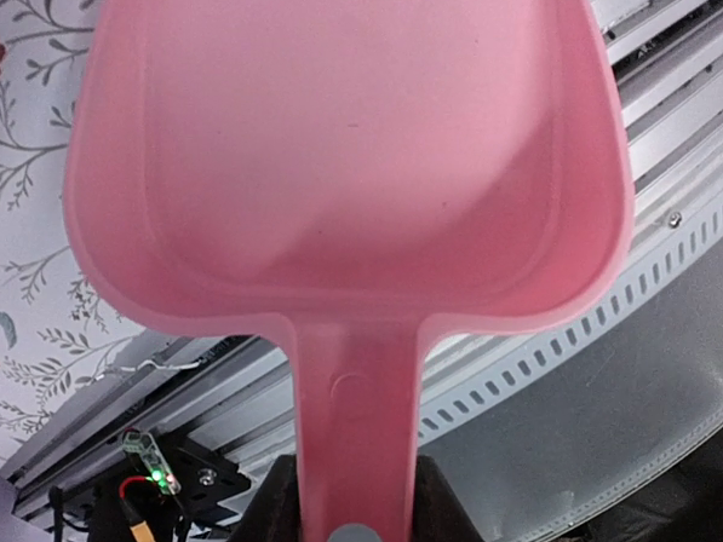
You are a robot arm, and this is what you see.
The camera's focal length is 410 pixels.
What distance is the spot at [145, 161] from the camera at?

0.107 m

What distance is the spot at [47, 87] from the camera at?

0.111 m

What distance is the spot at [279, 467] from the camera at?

0.084 m

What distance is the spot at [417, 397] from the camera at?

0.075 m

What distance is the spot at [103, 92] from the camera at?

0.084 m

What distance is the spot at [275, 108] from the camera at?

0.112 m

